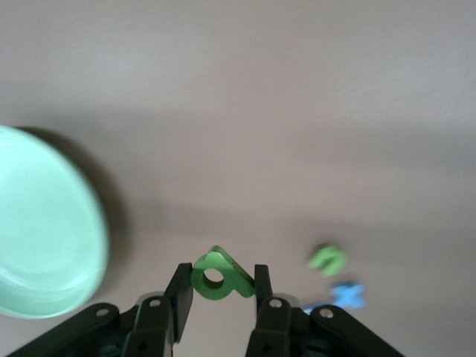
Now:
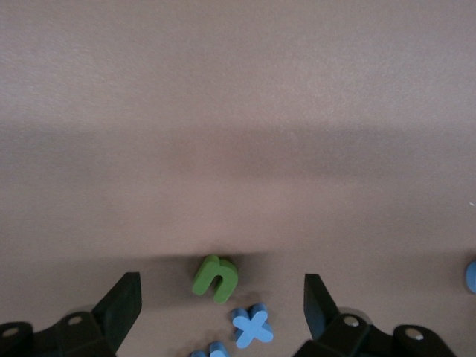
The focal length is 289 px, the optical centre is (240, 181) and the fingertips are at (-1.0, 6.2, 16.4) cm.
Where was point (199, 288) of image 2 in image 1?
[313, 264]
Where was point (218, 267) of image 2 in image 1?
[332, 251]
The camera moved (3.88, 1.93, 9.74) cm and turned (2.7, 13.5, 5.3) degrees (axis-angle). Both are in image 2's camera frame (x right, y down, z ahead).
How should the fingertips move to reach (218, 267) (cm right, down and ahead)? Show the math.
Same point in image 1: (332, 251)
Lens distortion: small
With the camera's turn undone = (332, 251) rotated by (-2.7, -13.5, -5.3) degrees = (268, 256)
Parallax in x = 268 − 218 = 50 px
Pixels from centre = 268 − 240 = 28 px
Depth = (focal length × move right − pixels from centre × move ahead) / parallax = (289 × 3.88 − 28 × 9.74) / 50 = (1121.32 − 272.72) / 50 = 848.6 / 50 = 17.0 cm
Right of the camera = (x − centre x) × depth / focal length = (218 − 240) × 17.0 / 289 = -1.3 cm
Down from the camera = (y − centre y) × depth / focal length = (267 − 181) × 17.0 / 289 = 5.1 cm
From the fingertips = (right, down, depth) − fingertips = (-1.3, 5.1, 17.0) − (-1.0, 6.2, 16.4) = (-0.3, -1.1, 0.6) cm
Between the fingers? maybe
